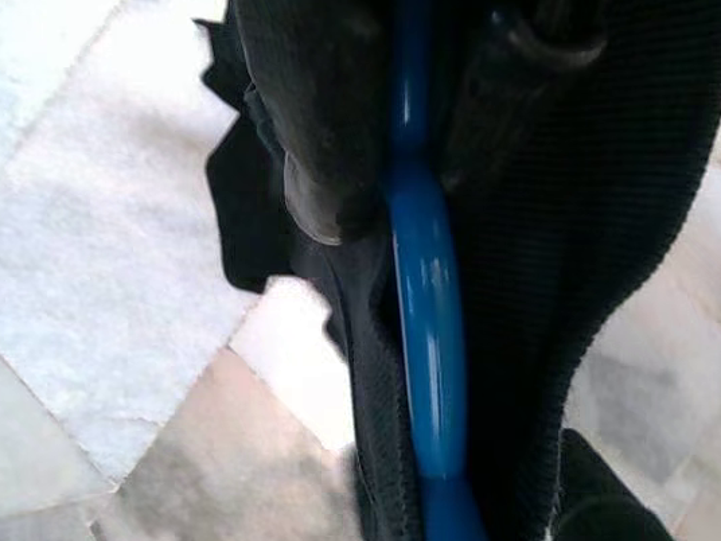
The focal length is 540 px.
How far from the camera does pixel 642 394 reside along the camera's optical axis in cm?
65.8

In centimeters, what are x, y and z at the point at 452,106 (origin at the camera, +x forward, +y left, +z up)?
(6.5, -1.1, 2.0)

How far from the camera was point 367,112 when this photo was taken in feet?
0.209

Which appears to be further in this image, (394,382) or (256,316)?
(256,316)

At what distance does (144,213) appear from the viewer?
0.648 metres

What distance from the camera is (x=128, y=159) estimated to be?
2.103 ft

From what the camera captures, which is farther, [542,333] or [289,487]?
[289,487]

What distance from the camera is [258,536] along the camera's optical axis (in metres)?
0.693

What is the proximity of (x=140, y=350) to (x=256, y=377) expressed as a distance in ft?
0.475

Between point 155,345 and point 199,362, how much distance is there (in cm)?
5.8

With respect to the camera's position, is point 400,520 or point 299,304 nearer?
point 400,520

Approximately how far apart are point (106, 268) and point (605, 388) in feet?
2.078

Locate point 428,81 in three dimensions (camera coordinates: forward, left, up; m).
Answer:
(0.064, -0.008, 0.023)

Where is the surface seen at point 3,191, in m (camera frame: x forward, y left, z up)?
(0.646, 0.423, 0.094)

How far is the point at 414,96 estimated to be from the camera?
0.064 meters

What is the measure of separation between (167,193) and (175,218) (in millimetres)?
32

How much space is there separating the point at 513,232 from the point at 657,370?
2.253 feet

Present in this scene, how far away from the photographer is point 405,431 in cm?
7.8

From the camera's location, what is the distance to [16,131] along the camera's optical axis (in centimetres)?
63.8

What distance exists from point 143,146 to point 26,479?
17.49 inches

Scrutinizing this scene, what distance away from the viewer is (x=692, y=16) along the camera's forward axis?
2.70 inches
